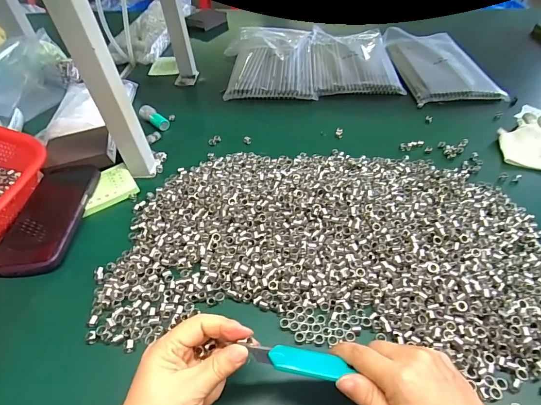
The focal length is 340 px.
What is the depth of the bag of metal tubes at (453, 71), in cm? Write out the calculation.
Edge pixels: (386, 30), (508, 100)
Actual span ≈ 32.8 cm
Span in the image = √((508 - 386)² + (100 - 30)²) = 141 px
Distance from the camera = focal length · actual span / span in the image = 340 · 32.8 / 141 = 79.1 cm
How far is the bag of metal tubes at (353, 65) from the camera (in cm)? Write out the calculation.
Edge pixels: (315, 90), (405, 90)
Actual span ≈ 21.2 cm
Span in the image = 405 - 315 = 90 px
Distance from the camera = focal length · actual span / span in the image = 340 · 21.2 / 90 = 80.1 cm
